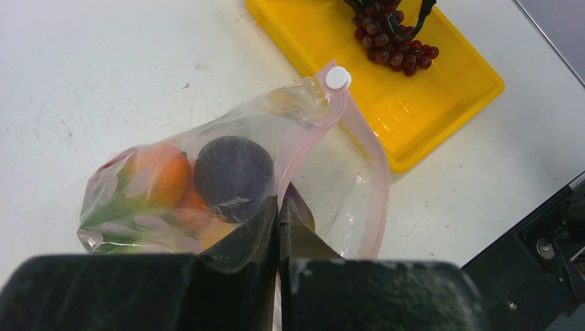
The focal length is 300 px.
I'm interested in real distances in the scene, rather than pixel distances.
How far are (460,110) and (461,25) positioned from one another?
191 mm

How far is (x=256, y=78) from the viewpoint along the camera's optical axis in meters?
0.45

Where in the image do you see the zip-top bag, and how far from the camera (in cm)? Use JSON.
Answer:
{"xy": [324, 172], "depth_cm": 42.4}

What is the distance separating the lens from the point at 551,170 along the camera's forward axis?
0.49 meters

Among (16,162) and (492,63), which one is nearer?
(16,162)

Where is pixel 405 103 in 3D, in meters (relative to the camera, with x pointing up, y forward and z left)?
(0.106, 0.478, -0.185)

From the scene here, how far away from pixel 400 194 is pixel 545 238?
23.9 centimetres

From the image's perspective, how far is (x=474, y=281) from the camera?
415mm

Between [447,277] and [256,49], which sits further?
[256,49]

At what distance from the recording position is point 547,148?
50.4cm

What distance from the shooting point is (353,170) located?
1.417ft

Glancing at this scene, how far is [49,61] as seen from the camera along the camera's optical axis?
401 mm

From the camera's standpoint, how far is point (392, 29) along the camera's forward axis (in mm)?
444

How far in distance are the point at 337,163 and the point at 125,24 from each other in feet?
1.22

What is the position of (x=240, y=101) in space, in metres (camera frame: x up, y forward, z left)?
(0.099, 0.433, 0.073)

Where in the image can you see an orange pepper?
[160, 172]

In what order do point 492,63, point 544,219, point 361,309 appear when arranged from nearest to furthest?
1. point 361,309
2. point 544,219
3. point 492,63

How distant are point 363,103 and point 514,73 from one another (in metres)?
0.31

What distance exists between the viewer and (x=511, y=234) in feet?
1.47

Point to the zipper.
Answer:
[359,131]

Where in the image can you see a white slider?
(337, 77)
